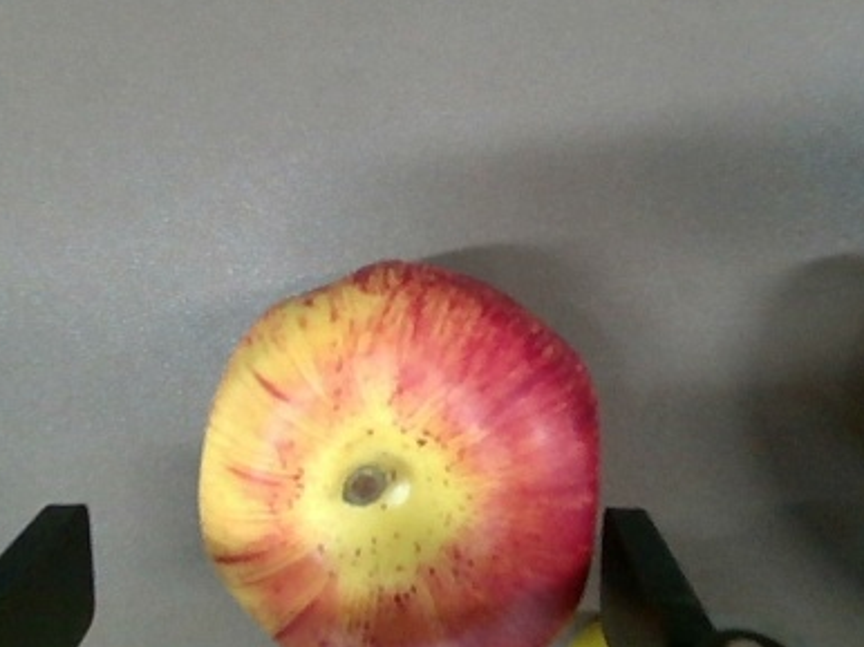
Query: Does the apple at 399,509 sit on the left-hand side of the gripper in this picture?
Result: No
